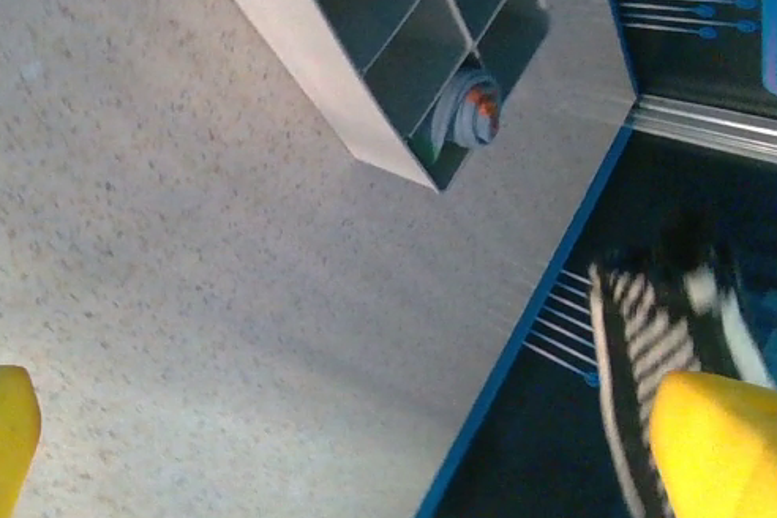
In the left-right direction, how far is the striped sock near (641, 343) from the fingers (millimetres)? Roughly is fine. 106 mm to the right, approximately.
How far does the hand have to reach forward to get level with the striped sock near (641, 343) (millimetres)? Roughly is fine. 99 mm ahead.
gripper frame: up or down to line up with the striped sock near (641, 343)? It's down in the gripper's frame.
